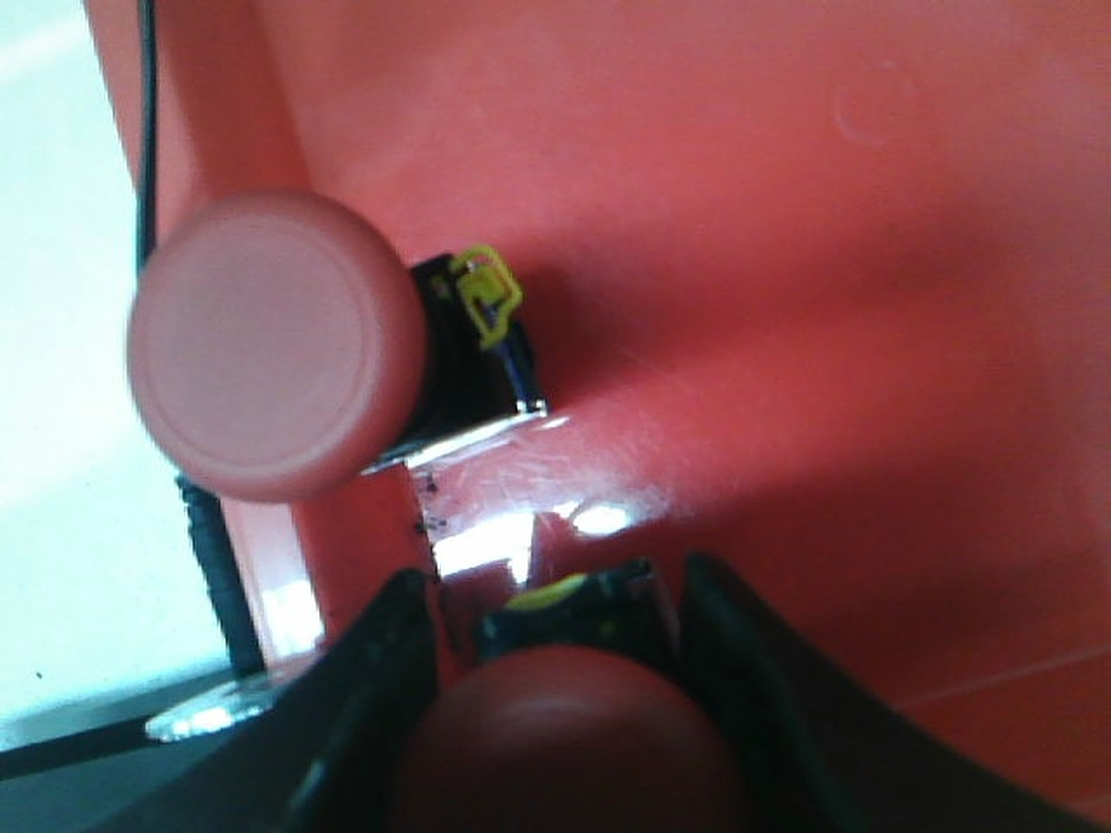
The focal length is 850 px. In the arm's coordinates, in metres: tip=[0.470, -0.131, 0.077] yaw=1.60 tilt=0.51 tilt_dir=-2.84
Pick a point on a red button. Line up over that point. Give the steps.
Red button: pixel (566, 747)
Going straight down, the gripper lands at: (571, 631)
Gap right in the image ~ 0.003 m
Gap up in the image ~ -0.008 m
Image right, in the arm's axes = (cos(yaw), sin(yaw)) = (cos(1.60), sin(1.60)) = (-0.029, 1.000)
Image up, in the arm's axes = (-sin(yaw), cos(yaw)) = (-1.000, -0.029)
Move = gap right * image right + gap up * image up = 0.003 * (-0.029, 1.000) + (-0.008) * (-1.000, -0.029) = (0.008, 0.003) m
Target = tip + move = (0.470, -0.131) + (0.008, 0.003) = (0.478, -0.128) m
Length of the move = sqrt(0.008**2 + 0.003**2) = 0.009 m
Lined up before the move (within 0.02 m)? 0.009 < 0.02, so yes
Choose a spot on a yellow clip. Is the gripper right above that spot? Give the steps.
Yellow clip: pixel (485, 295)
Going straight down, the gripper lands at: (571, 631)
Gap right in the image ~ -0.016 m
Gap up in the image ~ 0.051 m
Image right, in the arm's axes = (cos(yaw), sin(yaw)) = (cos(1.60), sin(1.60)) = (-0.029, 1.000)
Image up, in the arm's axes = (-sin(yaw), cos(yaw)) = (-1.000, -0.029)
Move = gap right * image right + gap up * image up = -0.016 * (-0.029, 1.000) + 0.051 * (-1.000, -0.029) = (-0.051, -0.017) m
Target = tip + move = (0.470, -0.131) + (-0.051, -0.017) = (0.419, -0.148) m
Length of the move = sqrt((-0.051)**2 + (-0.017)**2) = 0.054 m
Lined up (within 0.02 m)? 0.054 >= 0.02, so no
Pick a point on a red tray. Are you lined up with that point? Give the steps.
Red tray: pixel (832, 261)
Going straight down, the gripper lands at: (571, 631)
Gap right in the image ~ 0.045 m
Gap up in the image ~ 0.064 m
Image right, in the arm's axes = (cos(yaw), sin(yaw)) = (cos(1.60), sin(1.60)) = (-0.029, 1.000)
Image up, in the arm's axes = (-sin(yaw), cos(yaw)) = (-1.000, -0.029)
Move = gap right * image right + gap up * image up = 0.045 * (-0.029, 1.000) + 0.064 * (-1.000, -0.029) = (-0.065, 0.043) m
Target = tip + move = (0.470, -0.131) + (-0.065, 0.043) = (0.405, -0.088) m
Length of the move = sqrt((-0.065)**2 + 0.043**2) = 0.078 m
Lined up (within 0.02 m)? 0.078 >= 0.02, so no
